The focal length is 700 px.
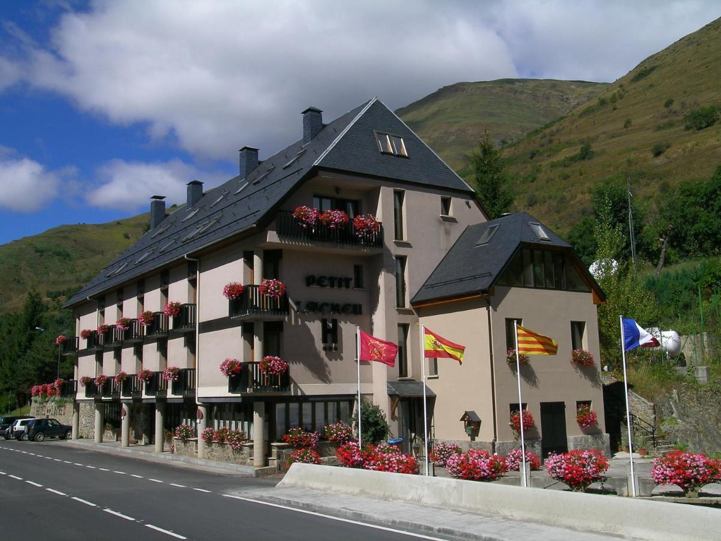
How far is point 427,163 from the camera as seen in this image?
31094mm

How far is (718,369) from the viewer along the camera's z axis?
35688 millimetres

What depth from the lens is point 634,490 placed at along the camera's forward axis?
15.8m

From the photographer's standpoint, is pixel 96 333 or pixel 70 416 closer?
pixel 96 333

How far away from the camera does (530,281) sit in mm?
27156

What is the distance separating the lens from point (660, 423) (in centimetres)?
3123

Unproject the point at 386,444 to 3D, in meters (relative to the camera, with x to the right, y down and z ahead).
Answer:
(0.96, 6.40, 25.83)

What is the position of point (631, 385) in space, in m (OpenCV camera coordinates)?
(12.69, 5.38, 32.84)

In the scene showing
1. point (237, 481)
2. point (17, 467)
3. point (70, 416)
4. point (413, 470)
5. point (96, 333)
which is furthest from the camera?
point (70, 416)

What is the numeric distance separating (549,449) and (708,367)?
13.8 metres

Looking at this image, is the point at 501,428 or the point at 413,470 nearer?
the point at 413,470

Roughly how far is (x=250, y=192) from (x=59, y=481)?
15.3m

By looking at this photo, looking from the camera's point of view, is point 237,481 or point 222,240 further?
point 222,240

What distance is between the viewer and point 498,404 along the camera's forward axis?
2498cm

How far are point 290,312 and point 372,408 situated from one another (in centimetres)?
473

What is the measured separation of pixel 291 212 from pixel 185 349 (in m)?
9.43

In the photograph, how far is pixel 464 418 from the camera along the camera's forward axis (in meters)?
25.6

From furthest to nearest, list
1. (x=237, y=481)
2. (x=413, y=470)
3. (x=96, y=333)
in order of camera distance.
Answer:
1. (x=96, y=333)
2. (x=237, y=481)
3. (x=413, y=470)

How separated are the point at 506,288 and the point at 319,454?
9.17 meters

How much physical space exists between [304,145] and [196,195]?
45.7 feet

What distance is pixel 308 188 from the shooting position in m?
27.3

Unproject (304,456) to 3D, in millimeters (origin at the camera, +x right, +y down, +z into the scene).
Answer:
(-1813, 6000, 22656)

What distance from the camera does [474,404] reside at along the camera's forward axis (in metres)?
25.6
